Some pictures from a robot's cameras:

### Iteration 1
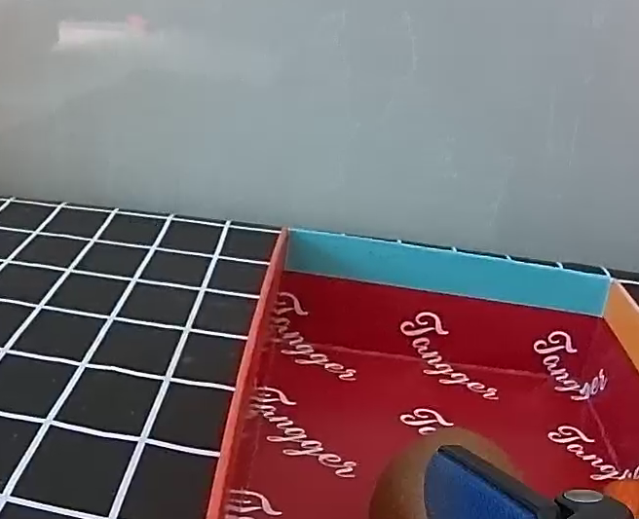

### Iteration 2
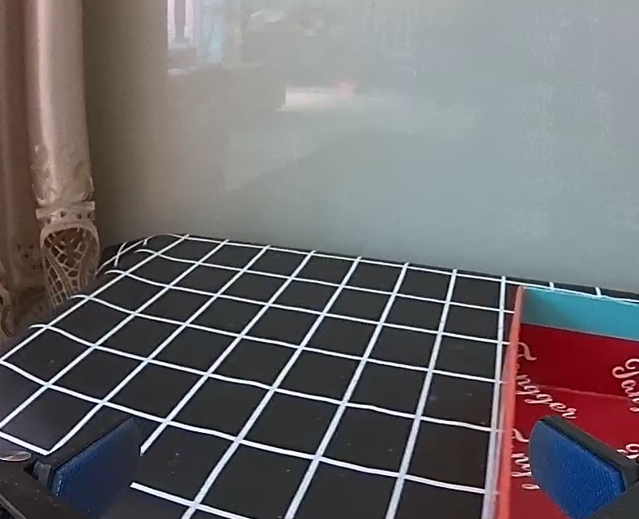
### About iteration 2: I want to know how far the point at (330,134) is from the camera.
Roughly 51.4 centimetres.

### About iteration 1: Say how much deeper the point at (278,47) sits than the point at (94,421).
22.8 centimetres.

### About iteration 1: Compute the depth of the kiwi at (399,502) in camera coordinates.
I'd say 20.9 centimetres.

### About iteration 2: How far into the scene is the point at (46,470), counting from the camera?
9.1 centimetres, roughly.

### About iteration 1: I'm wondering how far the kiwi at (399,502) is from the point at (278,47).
~37.3 centimetres

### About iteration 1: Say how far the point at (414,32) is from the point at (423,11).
About 1.7 centimetres apart.

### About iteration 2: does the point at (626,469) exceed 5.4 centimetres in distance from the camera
Yep.

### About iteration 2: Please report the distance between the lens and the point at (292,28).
Depth: 49.3 centimetres.

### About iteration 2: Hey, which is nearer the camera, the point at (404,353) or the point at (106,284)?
It looks like the point at (404,353) is nearer.

